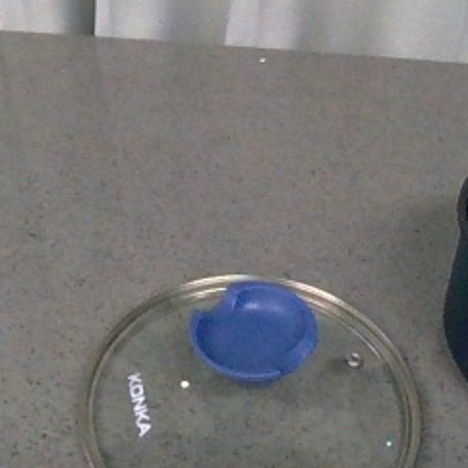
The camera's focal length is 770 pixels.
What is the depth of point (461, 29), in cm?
72.0
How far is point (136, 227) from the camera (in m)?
0.512
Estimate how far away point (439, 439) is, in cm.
37.3
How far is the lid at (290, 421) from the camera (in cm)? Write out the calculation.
True size ~ 16.4 cm
Edges: (85, 399), (418, 436)
Apparent size = sqrt((418 - 85)**2 + (436 - 399)**2) = 335 px
Distance = focal length * true size / apparent size = 770 * 16.4 / 335 = 37.7 cm
